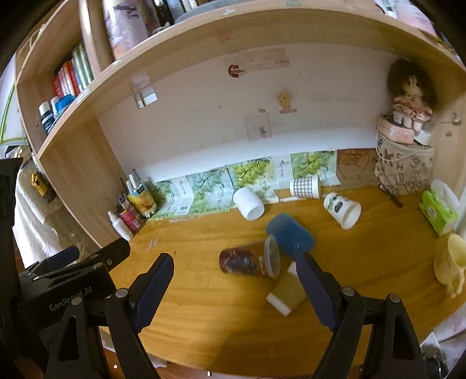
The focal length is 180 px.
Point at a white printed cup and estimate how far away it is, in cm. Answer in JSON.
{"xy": [343, 209], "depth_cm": 35.8}
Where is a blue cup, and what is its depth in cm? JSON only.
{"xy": [295, 241], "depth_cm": 35.5}
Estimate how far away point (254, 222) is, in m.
0.493
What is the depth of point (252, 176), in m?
0.593
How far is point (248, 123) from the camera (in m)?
0.478
